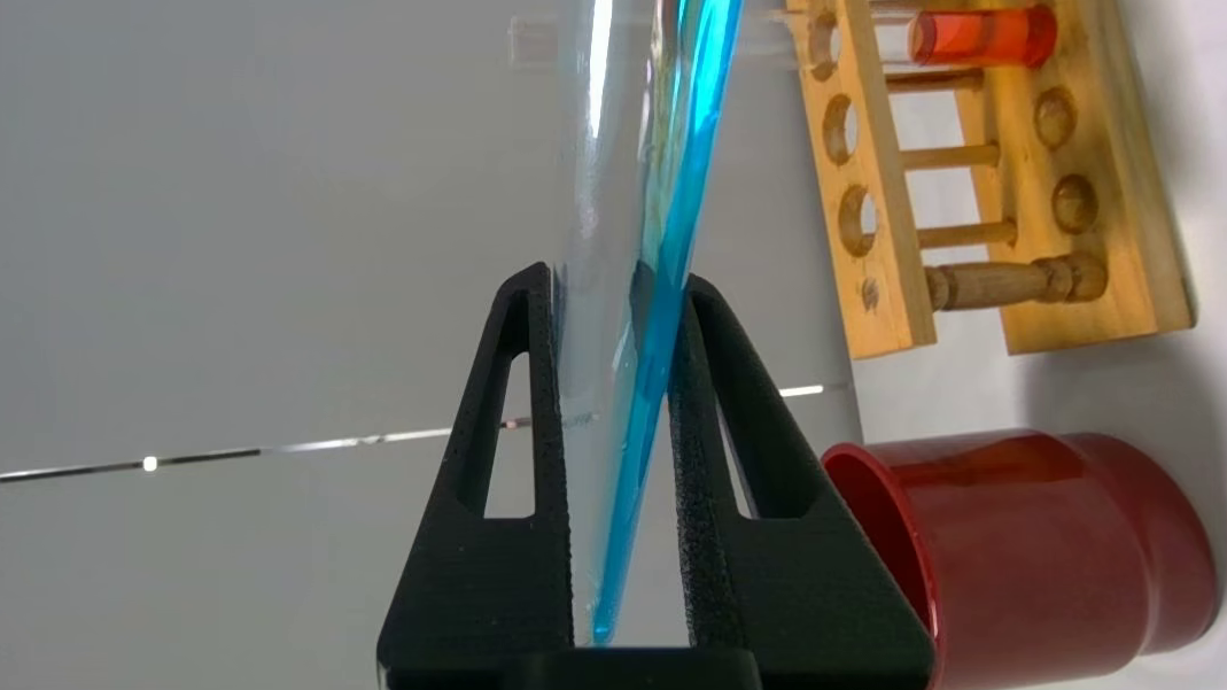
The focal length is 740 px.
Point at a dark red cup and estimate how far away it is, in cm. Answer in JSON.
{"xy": [1054, 550], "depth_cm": 21.0}
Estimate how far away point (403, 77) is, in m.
0.453
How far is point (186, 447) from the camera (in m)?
0.423
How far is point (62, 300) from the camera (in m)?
0.431
